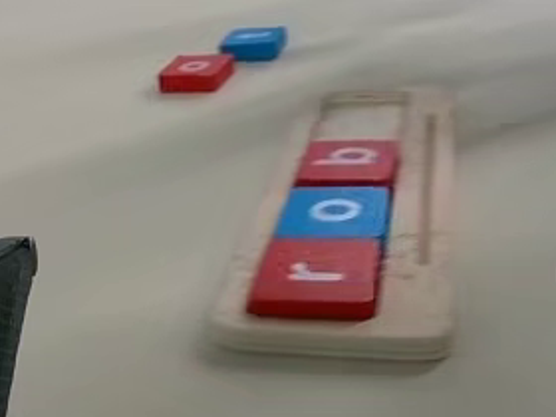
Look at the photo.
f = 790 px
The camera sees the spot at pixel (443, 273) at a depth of 210 millimeters.
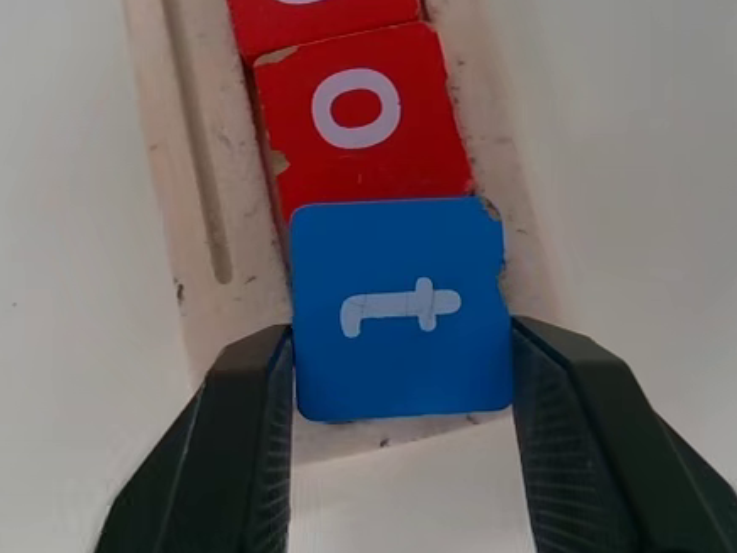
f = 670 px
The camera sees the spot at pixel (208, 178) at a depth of 117 millimeters.
